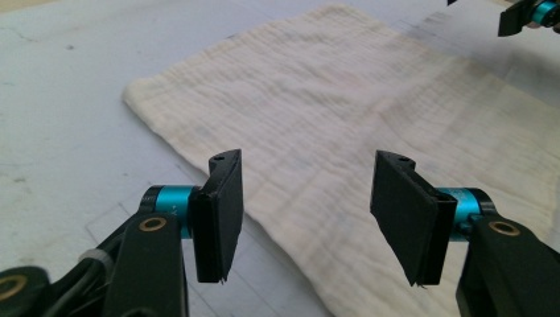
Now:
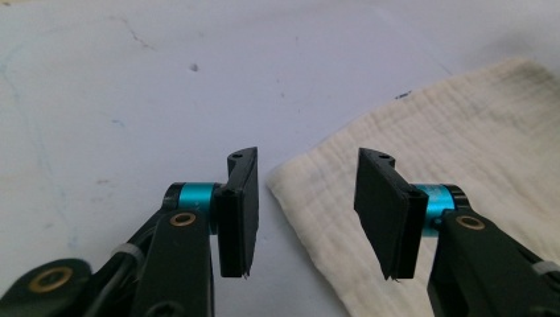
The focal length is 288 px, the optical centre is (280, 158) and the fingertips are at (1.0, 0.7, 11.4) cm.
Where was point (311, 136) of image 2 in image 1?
[157, 69]
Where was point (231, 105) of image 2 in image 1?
[100, 64]
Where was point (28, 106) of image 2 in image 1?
out of view
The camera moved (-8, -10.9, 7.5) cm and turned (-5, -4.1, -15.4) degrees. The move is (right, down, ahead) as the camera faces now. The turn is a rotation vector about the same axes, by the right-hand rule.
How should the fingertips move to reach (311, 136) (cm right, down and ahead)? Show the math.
Same point in image 1: (157, 69)
Lens distortion: small
Corrected for the turn = (157, 69) rotated by (5, 4.1, 15.4) degrees = (208, 16)
Shift in y = 16 − 136 = -120 px
Pixels from centre = 16 − 158 = -142 px
Depth = (focal length × move down − pixels from centre × move ahead) ÷ shift = (288 × (-10.9) − (-142) × 7.5) ÷ (-120) = (-3139.2 − (-1065)) ÷ (-120) = -2074.2 ÷ (-120) = 17.3 cm
Right of the camera = (x − centre x) × depth ÷ focal length = (311 − 280) × 17.3 ÷ 288 = 1.9 cm
Down from the camera = (y − centre y) × depth ÷ focal length = (136 − 158) × 17.3 ÷ 288 = -1.3 cm
Offset = (right, down, depth) − fingertips = (1.9, -1.3, 17.3) − (1.0, 0.7, 11.4) = (0.9, -2.0, 5.9) cm
Between the fingers? no
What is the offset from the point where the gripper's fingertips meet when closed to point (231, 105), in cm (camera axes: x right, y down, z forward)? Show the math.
Same point in image 1: (100, 64)
Lens distortion: small
Corrected for the turn = (100, 64) rotated by (5, 4.1, 15.4) degrees = (155, -3)
Shift in y = -3 − 105 = -108 px
Pixels from centre = -3 − 158 = -161 px
Depth = (focal length × move down − pixels from centre × move ahead) ÷ shift = (288 × (-10.9) − (-161) × 7.5) ÷ (-108) = (-3139.2 − (-1207.5)) ÷ (-108) = -1931.7 ÷ (-108) = 17.9 cm
Right of the camera = (x − centre x) × depth ÷ focal length = (231 − 280) × 17.9 ÷ 288 = -3.0 cm
Down from the camera = (y − centre y) × depth ÷ focal length = (105 − 158) × 17.9 ÷ 288 = -3.3 cm
Offset = (right, down, depth) − fingertips = (-3.0, -3.3, 17.9) − (1.0, 0.7, 11.4) = (-4.0, -4.0, 6.5) cm
Between the fingers? no
